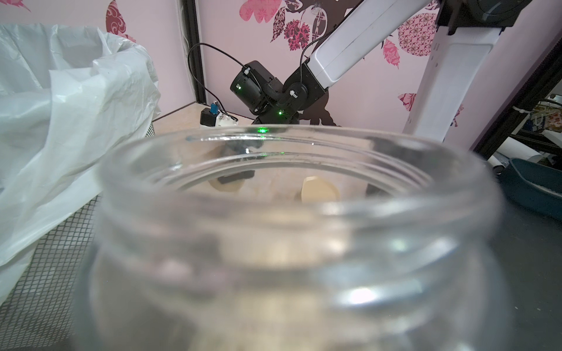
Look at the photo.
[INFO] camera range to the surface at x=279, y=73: 72 centimetres.
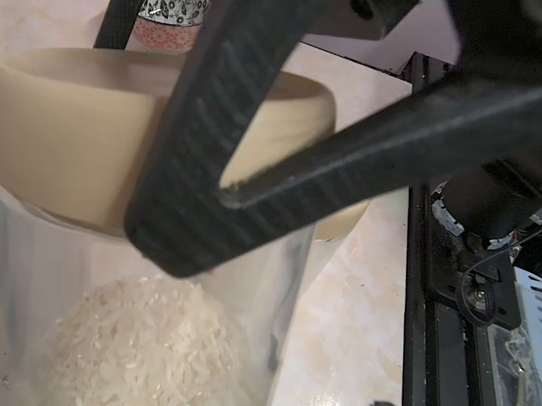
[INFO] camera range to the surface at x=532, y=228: 39 centimetres.
